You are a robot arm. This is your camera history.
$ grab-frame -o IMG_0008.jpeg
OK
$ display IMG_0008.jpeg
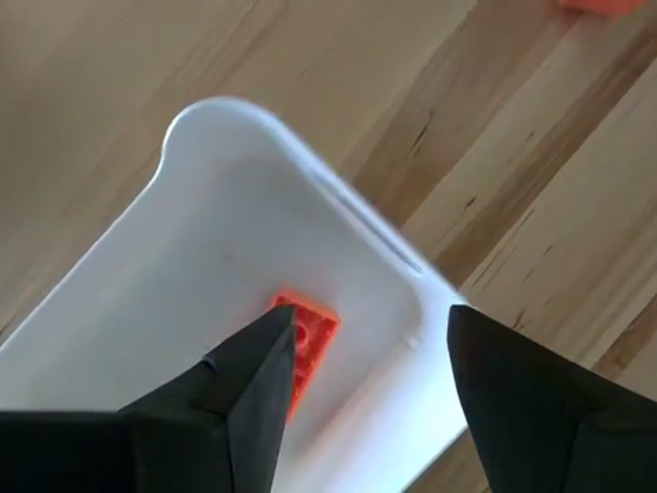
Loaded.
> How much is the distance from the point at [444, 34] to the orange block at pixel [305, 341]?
Close to 16.1 cm.
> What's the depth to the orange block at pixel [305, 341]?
Looks like 20.7 cm.
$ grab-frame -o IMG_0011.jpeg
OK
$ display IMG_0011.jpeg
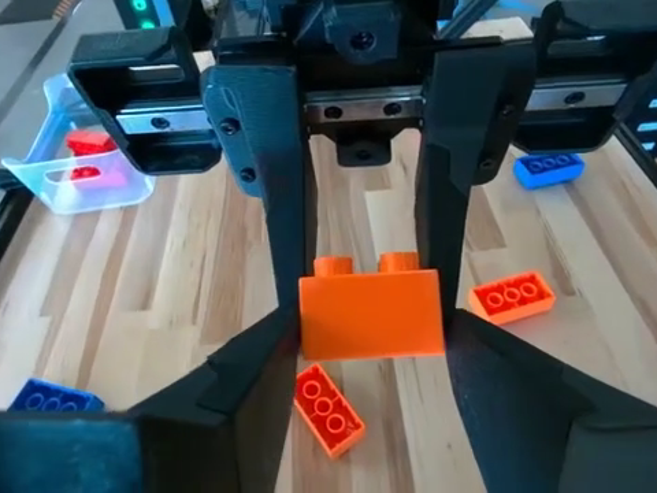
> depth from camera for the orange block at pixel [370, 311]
About 10.5 cm from the camera.
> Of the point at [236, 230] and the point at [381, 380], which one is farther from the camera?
It's the point at [236, 230].
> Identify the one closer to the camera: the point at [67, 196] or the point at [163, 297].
That would be the point at [163, 297].
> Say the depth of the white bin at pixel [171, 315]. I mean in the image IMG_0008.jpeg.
I'd say 22.0 cm.
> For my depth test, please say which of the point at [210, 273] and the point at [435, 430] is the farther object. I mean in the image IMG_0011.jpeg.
The point at [210, 273] is the farther one.
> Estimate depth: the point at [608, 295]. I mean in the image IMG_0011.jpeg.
39.5 cm.
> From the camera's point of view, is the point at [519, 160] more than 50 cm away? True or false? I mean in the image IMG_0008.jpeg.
false
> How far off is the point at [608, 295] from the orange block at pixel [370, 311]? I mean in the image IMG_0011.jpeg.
That's roughly 38.0 cm.
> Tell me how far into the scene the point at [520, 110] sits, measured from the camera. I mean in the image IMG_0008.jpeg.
The depth is 22.0 cm.
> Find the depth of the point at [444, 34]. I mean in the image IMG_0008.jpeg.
21.3 cm or so.
